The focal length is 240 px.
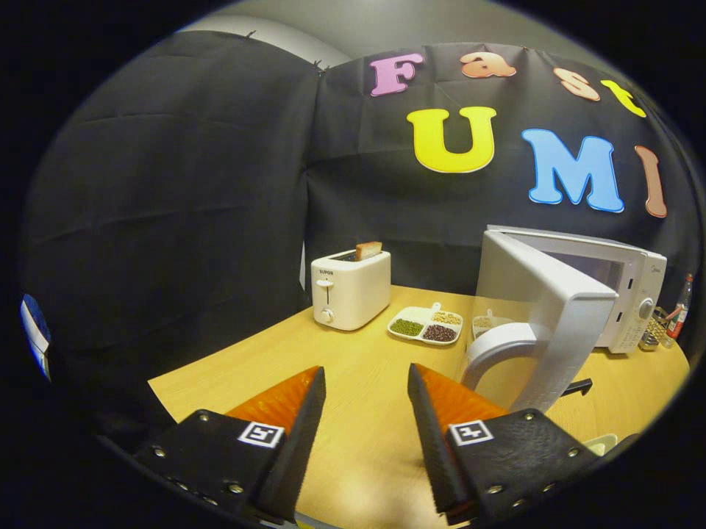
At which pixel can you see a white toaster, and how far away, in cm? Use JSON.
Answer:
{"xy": [349, 289], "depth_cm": 44.5}

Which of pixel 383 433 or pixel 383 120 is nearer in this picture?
pixel 383 433

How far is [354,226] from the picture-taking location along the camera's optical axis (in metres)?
0.839

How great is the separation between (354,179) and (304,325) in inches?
23.08

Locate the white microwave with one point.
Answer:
[629, 294]

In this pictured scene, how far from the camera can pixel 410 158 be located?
0.710 meters

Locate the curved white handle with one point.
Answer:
(498, 350)

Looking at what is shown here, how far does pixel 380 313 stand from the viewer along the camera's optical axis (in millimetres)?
575

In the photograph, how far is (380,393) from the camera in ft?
0.975

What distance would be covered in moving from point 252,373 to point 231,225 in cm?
52.7

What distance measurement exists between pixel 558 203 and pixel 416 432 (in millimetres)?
753

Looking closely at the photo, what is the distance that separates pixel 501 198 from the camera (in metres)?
0.601

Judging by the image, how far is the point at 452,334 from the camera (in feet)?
1.409

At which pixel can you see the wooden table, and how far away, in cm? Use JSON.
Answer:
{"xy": [362, 433], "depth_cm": 22.1}

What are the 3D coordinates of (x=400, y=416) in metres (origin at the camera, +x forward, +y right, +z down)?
(0.246, 0.058, 0.224)

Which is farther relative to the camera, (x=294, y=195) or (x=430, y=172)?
(x=294, y=195)

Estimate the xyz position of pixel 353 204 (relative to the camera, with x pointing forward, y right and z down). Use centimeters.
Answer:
(82.7, -0.1, -24.3)

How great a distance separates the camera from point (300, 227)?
0.876 m

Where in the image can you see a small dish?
[487, 323]

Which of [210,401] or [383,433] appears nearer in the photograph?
[383,433]

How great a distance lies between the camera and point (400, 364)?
1.191ft

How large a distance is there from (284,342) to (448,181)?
0.684 meters

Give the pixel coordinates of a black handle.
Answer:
[579,386]
